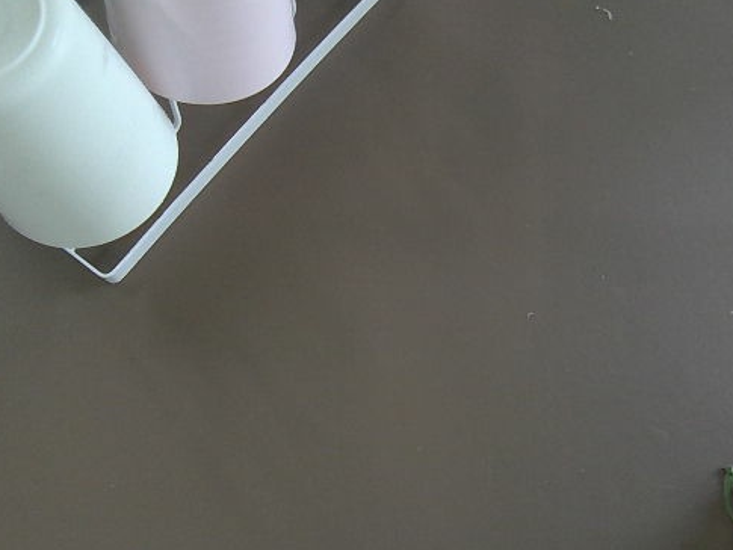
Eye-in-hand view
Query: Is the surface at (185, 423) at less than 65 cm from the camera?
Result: yep
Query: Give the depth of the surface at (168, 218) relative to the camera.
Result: 36.2 cm
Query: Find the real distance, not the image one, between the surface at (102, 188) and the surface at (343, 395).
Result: 16.0 cm
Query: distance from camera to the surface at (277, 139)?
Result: 38.2 cm
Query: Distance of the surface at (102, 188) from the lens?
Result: 25.3 cm
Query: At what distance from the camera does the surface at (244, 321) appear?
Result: 36.0 cm
